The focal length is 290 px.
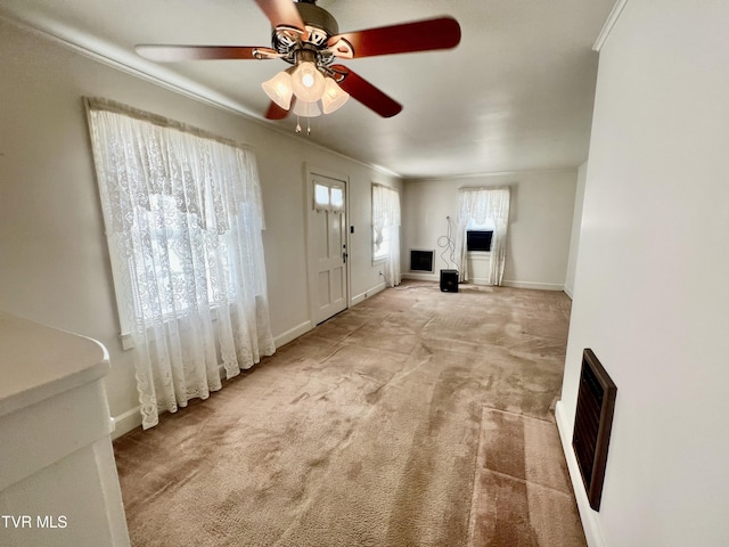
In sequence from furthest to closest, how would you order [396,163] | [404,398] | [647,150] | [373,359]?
[396,163] > [373,359] > [404,398] > [647,150]

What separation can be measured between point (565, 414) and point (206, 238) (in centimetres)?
277

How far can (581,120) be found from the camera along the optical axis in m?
2.73

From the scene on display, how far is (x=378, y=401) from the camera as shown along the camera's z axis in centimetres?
222

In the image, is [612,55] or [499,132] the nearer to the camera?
[612,55]

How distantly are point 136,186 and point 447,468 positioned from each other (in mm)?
2474

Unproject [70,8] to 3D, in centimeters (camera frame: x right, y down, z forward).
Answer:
(-133, -119, 132)

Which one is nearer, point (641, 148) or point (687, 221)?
point (687, 221)

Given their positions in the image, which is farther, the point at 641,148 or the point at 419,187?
the point at 419,187

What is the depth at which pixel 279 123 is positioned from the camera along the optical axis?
2846 millimetres

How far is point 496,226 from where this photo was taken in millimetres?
5848

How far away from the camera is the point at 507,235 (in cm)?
585

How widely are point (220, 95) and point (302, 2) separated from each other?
1.47 metres

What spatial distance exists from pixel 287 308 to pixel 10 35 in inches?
102

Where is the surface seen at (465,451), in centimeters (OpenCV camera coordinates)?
(60, 106, 174)

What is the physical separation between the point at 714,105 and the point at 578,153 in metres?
4.19

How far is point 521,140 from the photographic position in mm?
3459

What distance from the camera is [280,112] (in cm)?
173

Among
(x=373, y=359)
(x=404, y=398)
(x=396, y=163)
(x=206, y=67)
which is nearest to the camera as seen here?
(x=206, y=67)

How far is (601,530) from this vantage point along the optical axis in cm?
116

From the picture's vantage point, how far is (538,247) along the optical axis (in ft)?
18.7

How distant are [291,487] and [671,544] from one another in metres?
1.46

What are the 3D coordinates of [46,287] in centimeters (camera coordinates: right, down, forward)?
(-167, 7, 153)
